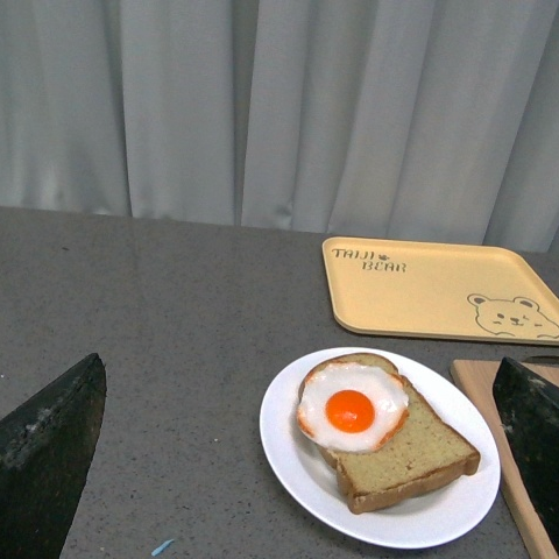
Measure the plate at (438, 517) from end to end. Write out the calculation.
Physical span ≈ 19.4 cm
Edges: (267, 391), (492, 503)
Apparent span = √((492 − 267)² + (503 − 391)²) = 251 px
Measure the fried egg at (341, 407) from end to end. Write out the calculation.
Physical span ≈ 8.7 cm
Edges: (298, 407), (407, 407)
Apparent span = 407 − 298 = 109 px
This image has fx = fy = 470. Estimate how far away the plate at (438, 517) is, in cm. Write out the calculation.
Depth = focal length × physical span / apparent span = 470 × 19.4 / 251 = 36.3 cm
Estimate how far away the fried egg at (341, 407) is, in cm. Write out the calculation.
Depth = focal length × physical span / apparent span = 470 × 8.7 / 109 = 37.5 cm
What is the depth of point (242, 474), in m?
0.383
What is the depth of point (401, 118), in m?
0.642
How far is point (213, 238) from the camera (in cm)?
73.7
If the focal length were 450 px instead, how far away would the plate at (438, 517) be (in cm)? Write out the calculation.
Depth = focal length × physical span / apparent span = 450 × 19.4 / 251 = 34.8 cm
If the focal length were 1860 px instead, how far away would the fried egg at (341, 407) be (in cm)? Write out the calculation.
Depth = focal length × physical span / apparent span = 1860 × 8.7 / 109 = 148.5 cm
